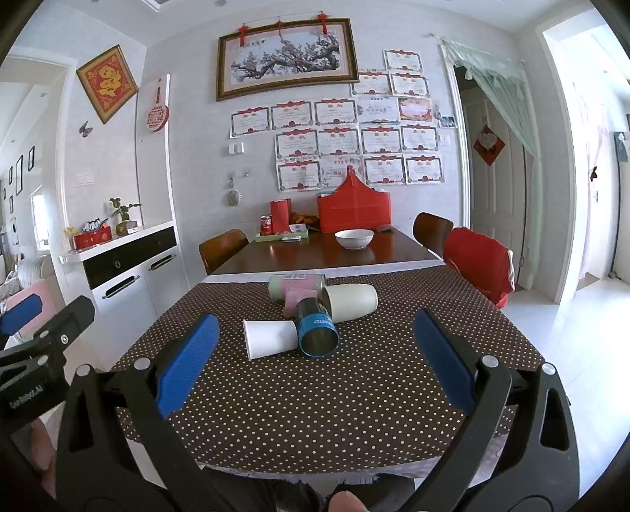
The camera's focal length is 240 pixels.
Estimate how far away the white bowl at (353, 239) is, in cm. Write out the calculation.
Physical size ≈ 14.8 cm
Edge pixels: (336, 239), (371, 239)
Apparent size = 371 − 336 = 35 px
Distance from the camera = focal length × physical size ÷ apparent size = 240 × 14.8 ÷ 35 = 101.5 cm
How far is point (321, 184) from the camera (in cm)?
152.6
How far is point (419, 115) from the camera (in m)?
1.376
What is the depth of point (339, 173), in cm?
150.7
